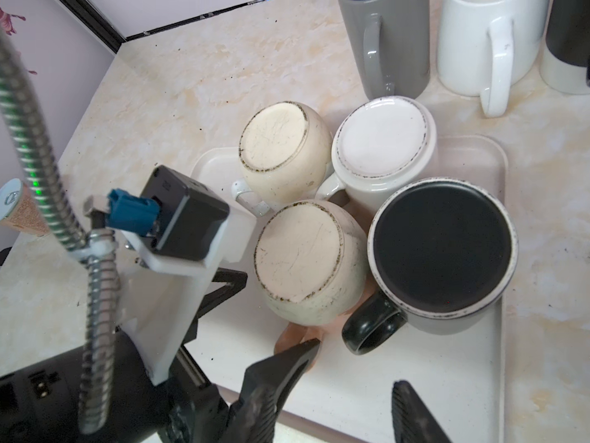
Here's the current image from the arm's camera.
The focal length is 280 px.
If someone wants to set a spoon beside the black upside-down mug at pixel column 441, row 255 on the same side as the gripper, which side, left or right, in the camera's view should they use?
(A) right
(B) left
B
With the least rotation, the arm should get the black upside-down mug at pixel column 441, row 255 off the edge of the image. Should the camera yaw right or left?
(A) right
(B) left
B
